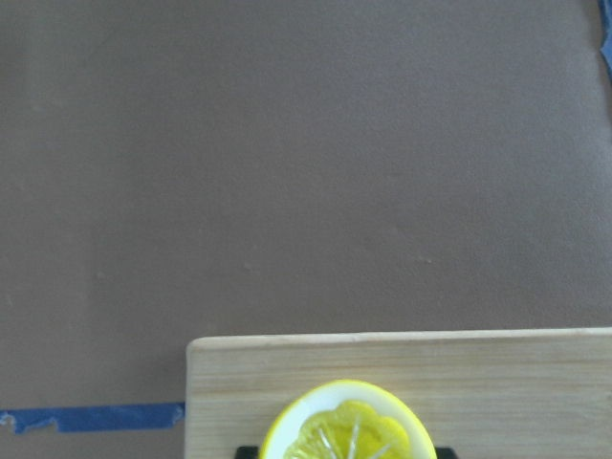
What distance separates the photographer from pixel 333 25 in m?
0.207

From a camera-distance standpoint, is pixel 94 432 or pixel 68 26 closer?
pixel 94 432

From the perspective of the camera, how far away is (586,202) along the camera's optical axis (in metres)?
0.184

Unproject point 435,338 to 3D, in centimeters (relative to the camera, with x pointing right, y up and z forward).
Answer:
(4.7, -4.0, 16.1)

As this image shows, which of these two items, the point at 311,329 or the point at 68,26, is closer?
the point at 311,329

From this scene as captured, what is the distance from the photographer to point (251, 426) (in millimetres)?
157

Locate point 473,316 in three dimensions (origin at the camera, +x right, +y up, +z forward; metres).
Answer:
(0.068, -0.036, 0.180)

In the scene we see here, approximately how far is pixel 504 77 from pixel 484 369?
12.6cm

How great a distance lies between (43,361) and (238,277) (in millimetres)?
92

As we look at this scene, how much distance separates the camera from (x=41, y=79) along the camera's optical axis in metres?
0.215

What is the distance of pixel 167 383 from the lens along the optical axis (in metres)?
0.185

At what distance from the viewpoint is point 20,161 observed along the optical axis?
0.684ft

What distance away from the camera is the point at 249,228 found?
0.194 meters

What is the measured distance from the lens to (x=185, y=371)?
0.609 ft

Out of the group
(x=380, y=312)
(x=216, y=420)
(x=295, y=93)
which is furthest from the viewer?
(x=295, y=93)

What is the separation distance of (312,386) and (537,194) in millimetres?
122

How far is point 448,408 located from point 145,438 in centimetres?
12.1

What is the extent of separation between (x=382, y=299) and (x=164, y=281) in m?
0.094

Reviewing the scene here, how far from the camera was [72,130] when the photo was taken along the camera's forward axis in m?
0.209

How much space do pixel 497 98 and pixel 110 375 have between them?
0.677ft

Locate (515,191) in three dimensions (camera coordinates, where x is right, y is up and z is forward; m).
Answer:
(0.089, 0.015, 0.188)

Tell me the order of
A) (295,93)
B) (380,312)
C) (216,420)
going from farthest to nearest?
(295,93), (380,312), (216,420)

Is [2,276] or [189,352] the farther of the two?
[2,276]
